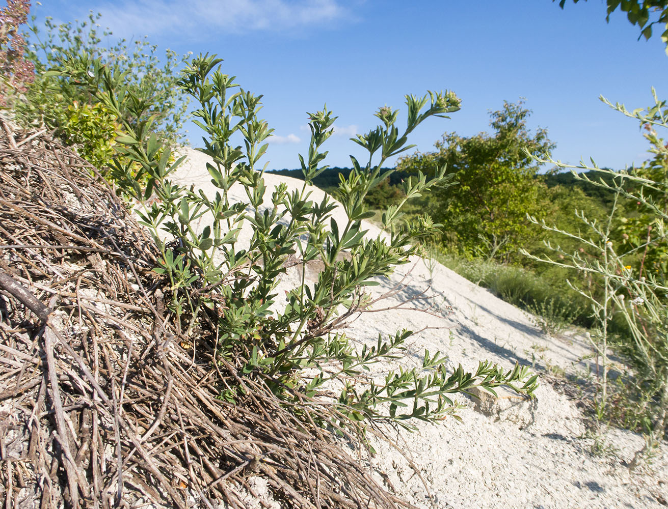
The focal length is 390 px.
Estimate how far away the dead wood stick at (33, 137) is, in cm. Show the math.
Opposite edges: (17, 145), (46, 129)
Physical size ≈ 15.8 cm
Size in pixels = √((46 − 17)² + (145 − 129)²) = 33 px
Depth = focal length × physical size ÷ size in pixels = 390 × 15.8 ÷ 33 = 186.7 cm
